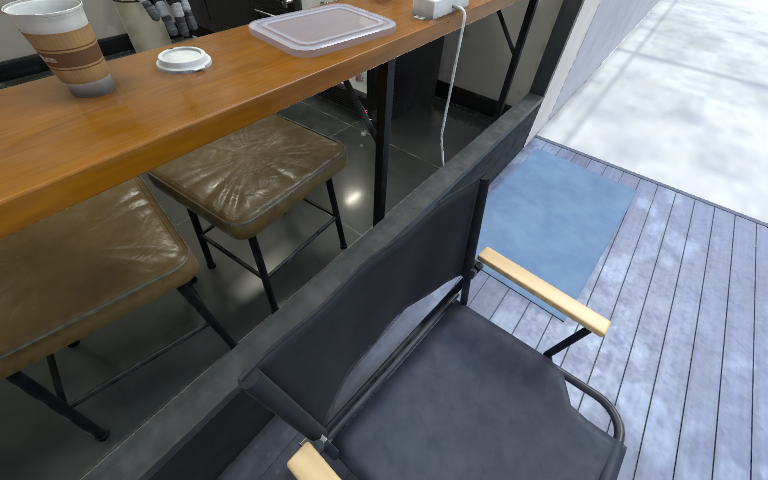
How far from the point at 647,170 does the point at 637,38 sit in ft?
7.851

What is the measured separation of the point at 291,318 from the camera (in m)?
0.775

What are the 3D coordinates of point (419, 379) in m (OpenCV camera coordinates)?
(0.079, 0.311, 0.749)

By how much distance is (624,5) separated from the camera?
2.208 meters

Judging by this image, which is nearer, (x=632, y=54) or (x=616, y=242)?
(x=616, y=242)

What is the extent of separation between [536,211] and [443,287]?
622mm

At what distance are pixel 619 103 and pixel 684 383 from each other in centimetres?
198.3

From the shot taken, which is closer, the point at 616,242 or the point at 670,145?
the point at 616,242

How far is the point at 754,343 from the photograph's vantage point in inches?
44.29

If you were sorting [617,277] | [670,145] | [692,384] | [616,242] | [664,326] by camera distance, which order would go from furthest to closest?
[670,145] → [616,242] → [617,277] → [664,326] → [692,384]

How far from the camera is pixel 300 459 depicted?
1.626 feet

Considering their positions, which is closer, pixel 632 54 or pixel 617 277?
pixel 617 277

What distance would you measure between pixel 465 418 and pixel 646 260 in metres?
1.131

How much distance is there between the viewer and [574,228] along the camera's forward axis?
1438 millimetres

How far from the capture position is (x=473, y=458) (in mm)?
648

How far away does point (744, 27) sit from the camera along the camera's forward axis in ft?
12.048

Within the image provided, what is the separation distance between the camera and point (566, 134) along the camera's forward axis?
6.493 ft

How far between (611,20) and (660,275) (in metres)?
1.737

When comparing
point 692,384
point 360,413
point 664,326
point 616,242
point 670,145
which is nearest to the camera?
point 360,413

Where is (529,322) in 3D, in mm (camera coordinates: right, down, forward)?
(492, 279, 1136)

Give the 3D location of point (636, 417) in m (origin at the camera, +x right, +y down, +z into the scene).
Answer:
(0.716, 0.503, 0.952)

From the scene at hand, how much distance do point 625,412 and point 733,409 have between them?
33.0cm

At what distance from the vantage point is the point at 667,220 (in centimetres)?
151.1
